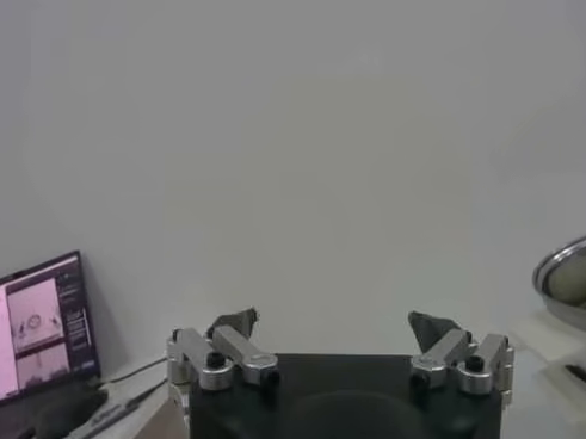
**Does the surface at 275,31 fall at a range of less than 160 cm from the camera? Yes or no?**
yes

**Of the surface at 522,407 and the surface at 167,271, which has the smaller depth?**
the surface at 522,407

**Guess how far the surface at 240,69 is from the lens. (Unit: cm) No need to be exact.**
74 cm

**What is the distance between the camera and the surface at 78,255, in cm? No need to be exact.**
85 cm

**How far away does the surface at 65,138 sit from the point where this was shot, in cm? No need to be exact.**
84 cm

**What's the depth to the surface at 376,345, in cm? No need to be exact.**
72 cm

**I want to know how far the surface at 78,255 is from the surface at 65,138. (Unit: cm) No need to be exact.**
24 cm

